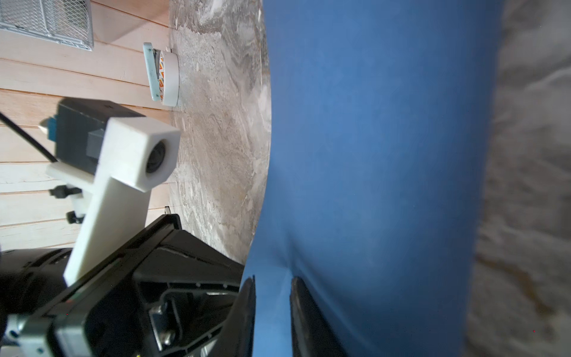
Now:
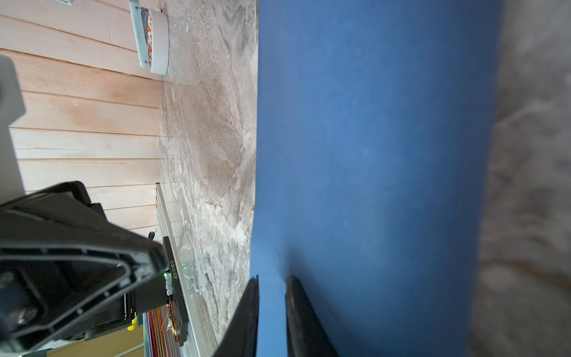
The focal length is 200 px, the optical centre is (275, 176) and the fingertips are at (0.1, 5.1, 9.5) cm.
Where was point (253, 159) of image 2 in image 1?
[264, 182]
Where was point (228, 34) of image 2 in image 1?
[237, 76]
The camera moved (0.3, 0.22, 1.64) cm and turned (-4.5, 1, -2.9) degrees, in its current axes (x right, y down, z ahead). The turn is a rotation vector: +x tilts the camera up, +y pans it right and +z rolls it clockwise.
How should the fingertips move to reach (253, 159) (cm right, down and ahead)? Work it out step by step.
Match in image 1: (264, 182)
Lens distortion: small
With the camera's turn undone = (264, 182) rotated by (4.5, -1, 2.9) degrees = (261, 166)
Disparity in x = 261 − 253 = 8 px, too small to triangulate
Depth by eye ≈ 12.1 cm
Right of the camera = (x − centre x) × depth / focal length = (253 − 275) × 12.1 / 200 = -1.3 cm
Down from the camera = (y − centre y) × depth / focal length = (159 − 176) × 12.1 / 200 = -1.0 cm
Offset = (right, down, depth) − fingertips = (-1.3, -1.0, 12.1) − (0.1, 5.1, 9.5) = (-1.4, -6.1, 2.6) cm
Would the fingertips close on that exact spot? no
